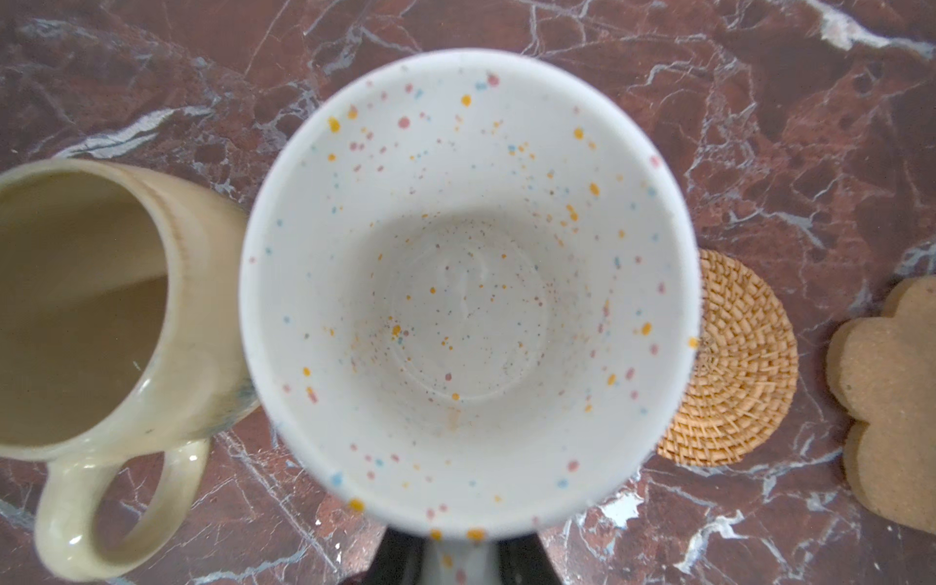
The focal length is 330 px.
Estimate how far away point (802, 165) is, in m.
0.19
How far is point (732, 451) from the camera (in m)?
0.17
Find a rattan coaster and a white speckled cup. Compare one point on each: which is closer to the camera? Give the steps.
Rattan coaster: pixel (742, 384), depth ≈ 17.3 cm
White speckled cup: pixel (469, 264), depth ≈ 13.7 cm
Compare the depths: 13.7 < 17.3
Closer to the camera: white speckled cup
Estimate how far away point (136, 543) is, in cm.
12.5
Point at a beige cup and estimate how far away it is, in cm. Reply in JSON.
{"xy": [118, 289], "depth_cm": 15.4}
